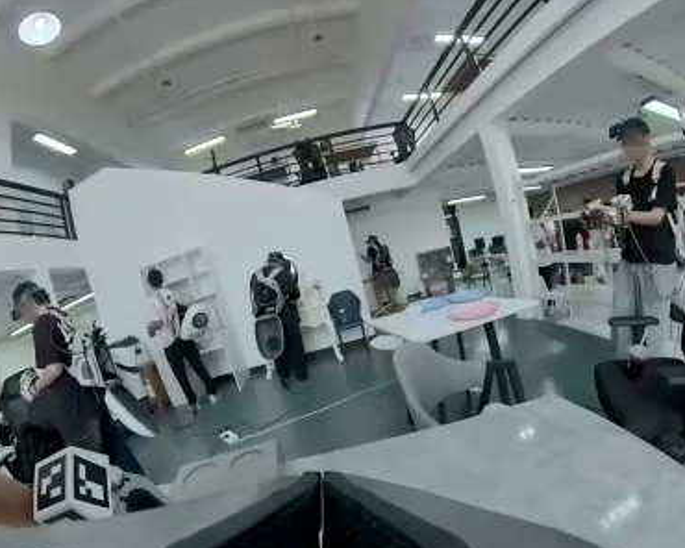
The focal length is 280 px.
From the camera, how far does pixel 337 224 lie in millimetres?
3832

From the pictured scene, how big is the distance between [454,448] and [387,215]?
6.061 metres

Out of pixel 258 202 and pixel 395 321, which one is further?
pixel 258 202

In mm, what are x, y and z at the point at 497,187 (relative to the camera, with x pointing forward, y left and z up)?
(3253, -1870, 1099)

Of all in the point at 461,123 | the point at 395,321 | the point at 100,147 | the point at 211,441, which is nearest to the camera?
the point at 395,321

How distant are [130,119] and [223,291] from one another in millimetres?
5270

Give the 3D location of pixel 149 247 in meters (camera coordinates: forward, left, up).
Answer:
(3.318, 2.565, 0.456)

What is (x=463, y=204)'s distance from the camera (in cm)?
637.6

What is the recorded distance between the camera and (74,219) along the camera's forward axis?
315.5 cm

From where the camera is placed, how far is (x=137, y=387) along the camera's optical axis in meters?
2.874

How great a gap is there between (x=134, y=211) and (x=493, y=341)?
168.00 inches

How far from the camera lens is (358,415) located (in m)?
1.979

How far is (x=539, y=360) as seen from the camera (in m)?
2.229

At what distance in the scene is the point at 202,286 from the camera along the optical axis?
11.274 feet

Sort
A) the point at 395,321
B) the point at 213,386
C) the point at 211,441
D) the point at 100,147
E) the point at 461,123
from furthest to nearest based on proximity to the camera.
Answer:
1. the point at 100,147
2. the point at 461,123
3. the point at 213,386
4. the point at 211,441
5. the point at 395,321

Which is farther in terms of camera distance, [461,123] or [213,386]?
[461,123]

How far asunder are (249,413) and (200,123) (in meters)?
7.170

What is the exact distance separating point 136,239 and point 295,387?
2.917 metres

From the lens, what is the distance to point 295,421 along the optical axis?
2.095 metres

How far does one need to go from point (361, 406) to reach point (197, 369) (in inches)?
84.98

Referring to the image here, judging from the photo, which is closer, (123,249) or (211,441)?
(211,441)

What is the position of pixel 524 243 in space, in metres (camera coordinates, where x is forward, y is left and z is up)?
(3.083, -2.147, 0.429)

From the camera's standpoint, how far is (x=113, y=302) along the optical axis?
3193 mm
